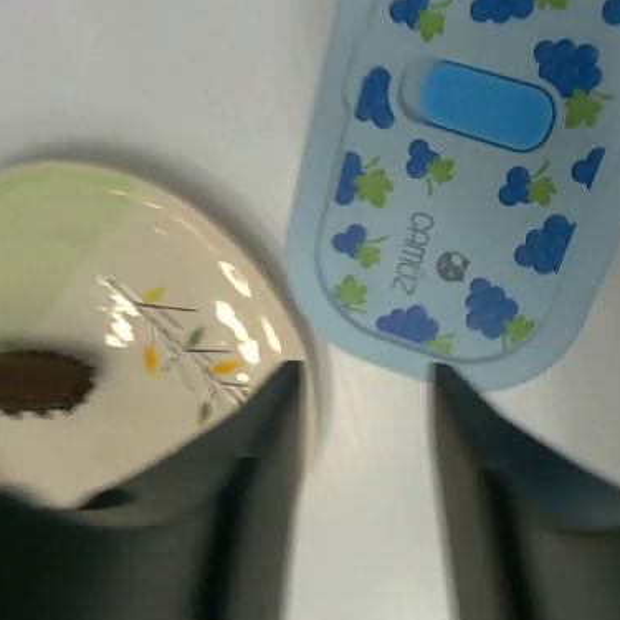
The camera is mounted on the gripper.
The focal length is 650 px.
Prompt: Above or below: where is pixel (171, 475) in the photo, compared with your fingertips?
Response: Pixel (171, 475) appears below the fingertips in the photo.

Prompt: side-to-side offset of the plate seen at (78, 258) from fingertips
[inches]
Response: The sideways correction needed to align the end effector with the plate seen at (78, 258) is 5.1 in left.

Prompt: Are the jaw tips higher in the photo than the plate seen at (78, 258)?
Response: No.

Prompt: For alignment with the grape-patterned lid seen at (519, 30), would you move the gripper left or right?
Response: Measured against the claw, the grape-patterned lid seen at (519, 30) lies right.

